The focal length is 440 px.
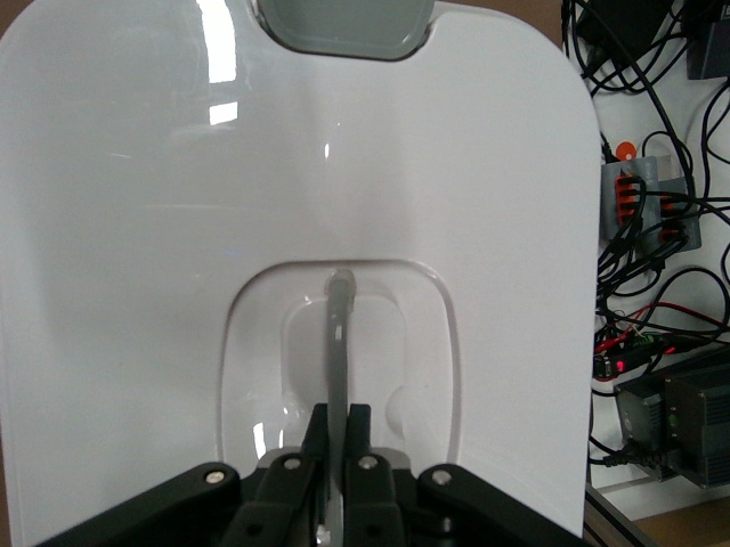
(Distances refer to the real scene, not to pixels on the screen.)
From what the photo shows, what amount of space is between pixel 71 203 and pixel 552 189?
7.02 inches

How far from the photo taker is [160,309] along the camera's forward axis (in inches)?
6.25

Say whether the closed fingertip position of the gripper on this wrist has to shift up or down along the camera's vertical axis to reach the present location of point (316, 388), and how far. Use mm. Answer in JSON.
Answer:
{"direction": "up", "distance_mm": 20}

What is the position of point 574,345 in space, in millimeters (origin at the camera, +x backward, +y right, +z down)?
(-189, 88, 29)

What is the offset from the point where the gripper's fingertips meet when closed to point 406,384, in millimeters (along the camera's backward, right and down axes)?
(-14, 26, -19)

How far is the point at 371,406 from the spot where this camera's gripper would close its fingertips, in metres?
0.020

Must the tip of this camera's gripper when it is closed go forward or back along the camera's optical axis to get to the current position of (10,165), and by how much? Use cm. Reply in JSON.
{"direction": "back", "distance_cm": 2.2}

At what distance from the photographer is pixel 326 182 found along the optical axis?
16.1 cm

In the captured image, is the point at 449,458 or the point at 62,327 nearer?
the point at 62,327

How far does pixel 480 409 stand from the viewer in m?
0.183

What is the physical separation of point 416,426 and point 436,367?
0.026m

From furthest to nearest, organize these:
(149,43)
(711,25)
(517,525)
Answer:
(711,25)
(149,43)
(517,525)

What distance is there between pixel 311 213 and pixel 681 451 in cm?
58.2

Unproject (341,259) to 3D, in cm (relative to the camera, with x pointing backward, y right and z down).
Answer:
(-16.7, -1.0, -0.7)

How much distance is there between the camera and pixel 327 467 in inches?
5.39

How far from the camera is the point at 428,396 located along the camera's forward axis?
18.0 cm

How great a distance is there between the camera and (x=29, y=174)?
0.473 ft

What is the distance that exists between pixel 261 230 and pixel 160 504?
0.092 meters

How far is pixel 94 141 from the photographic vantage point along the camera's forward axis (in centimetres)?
14.8

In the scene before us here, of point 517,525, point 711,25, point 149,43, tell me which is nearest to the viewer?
point 517,525

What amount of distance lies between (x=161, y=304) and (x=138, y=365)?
2.4 cm

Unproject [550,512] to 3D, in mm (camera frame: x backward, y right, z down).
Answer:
(-196, 81, 105)

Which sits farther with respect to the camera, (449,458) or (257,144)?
(449,458)

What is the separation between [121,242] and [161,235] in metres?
0.014

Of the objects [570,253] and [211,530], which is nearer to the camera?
[211,530]

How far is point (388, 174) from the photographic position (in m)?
0.165

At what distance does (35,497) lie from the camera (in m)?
0.158
